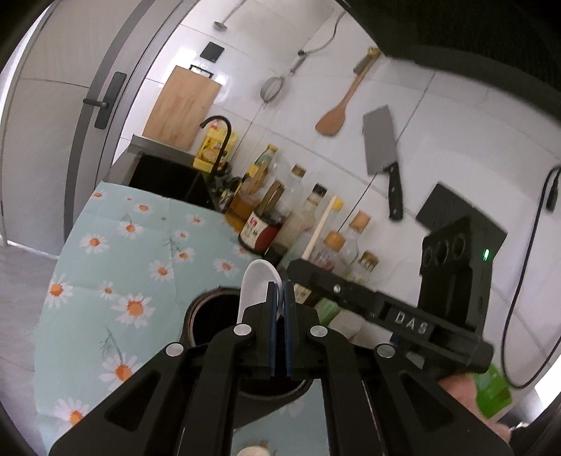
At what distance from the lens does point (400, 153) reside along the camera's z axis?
395 millimetres

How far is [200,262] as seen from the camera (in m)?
0.431

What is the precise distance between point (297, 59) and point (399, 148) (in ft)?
2.671

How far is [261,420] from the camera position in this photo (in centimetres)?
20.8

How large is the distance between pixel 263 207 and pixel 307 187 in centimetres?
14.4

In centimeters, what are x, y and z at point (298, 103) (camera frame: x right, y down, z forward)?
(6.3, -50.6, 72.4)

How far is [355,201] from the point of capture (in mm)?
471

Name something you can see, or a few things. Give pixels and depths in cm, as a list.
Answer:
- strainer (271, 89): 81.1 cm
- round dark utensil holder (196, 310): 13.9 cm
- wooden spatula (333, 119): 55.5 cm
- cleaver (382, 150): 42.0 cm
- white spoon (257, 284): 13.6 cm
- daisy-print cloth (140, 239): 37.2 cm

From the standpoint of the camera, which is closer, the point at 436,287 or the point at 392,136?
the point at 436,287

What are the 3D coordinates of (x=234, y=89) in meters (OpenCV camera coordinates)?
(-0.226, -0.694, 0.854)

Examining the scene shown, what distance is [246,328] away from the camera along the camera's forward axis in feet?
0.262

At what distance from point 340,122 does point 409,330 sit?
23.08 inches

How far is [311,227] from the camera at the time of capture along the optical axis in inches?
19.31

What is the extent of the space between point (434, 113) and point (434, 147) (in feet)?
0.299

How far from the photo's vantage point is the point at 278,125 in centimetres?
79.5

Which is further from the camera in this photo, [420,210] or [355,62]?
[355,62]

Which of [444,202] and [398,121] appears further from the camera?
[398,121]

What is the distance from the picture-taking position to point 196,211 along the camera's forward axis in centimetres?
60.4
